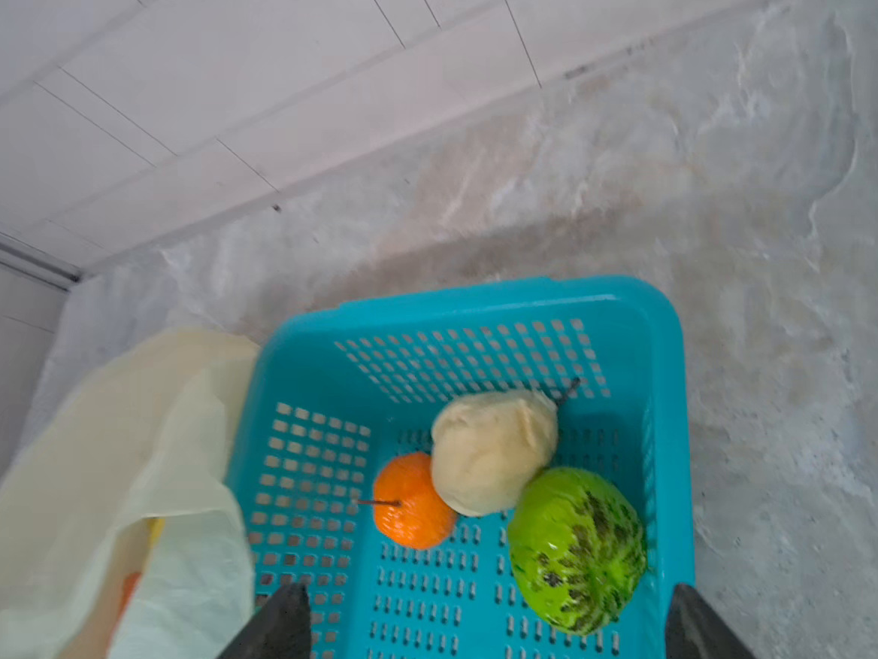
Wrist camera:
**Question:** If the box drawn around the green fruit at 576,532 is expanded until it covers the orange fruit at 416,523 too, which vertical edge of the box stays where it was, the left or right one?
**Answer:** Right.

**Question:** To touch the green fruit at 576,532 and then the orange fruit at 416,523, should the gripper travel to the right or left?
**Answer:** Left.

